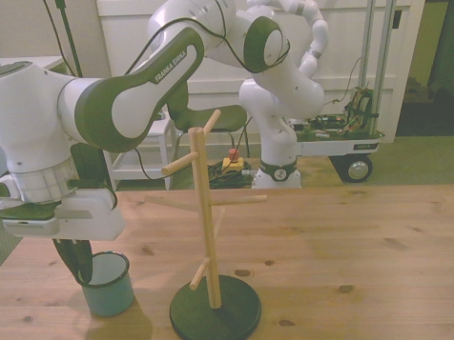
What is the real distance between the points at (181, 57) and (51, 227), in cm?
32.7
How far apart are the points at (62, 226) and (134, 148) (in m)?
0.171
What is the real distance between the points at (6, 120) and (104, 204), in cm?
15.9
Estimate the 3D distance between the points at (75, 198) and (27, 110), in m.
0.132
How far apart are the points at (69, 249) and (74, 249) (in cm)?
2.1
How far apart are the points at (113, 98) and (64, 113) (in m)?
0.094
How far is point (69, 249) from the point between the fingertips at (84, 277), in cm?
6.3
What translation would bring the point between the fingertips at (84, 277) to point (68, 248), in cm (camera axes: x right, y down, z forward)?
-1.4, -5.4, -3.4
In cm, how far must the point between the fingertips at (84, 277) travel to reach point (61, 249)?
6.9
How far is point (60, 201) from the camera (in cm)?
54.2
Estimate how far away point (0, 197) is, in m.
0.561
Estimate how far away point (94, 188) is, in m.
0.532
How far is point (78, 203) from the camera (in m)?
0.534
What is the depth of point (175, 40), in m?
0.550
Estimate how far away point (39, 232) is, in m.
0.587
